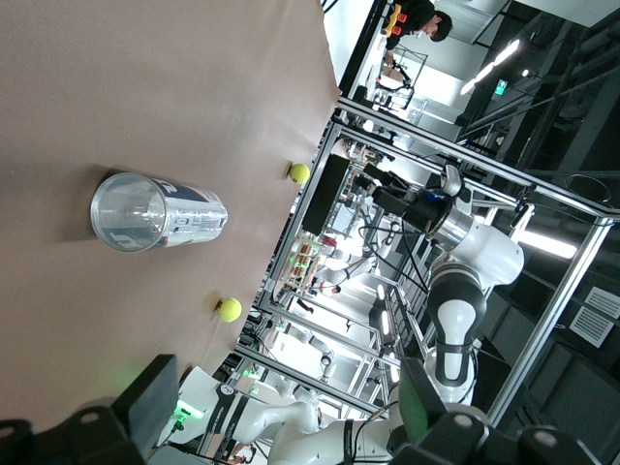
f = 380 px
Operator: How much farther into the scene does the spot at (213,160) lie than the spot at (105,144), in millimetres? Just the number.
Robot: 255
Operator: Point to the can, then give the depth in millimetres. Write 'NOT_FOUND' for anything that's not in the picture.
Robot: (155,210), 359 millimeters
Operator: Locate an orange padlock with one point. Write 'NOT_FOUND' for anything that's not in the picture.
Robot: NOT_FOUND
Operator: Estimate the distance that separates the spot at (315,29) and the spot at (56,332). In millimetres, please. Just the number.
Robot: 773
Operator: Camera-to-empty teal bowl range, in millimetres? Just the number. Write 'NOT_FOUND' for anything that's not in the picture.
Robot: NOT_FOUND
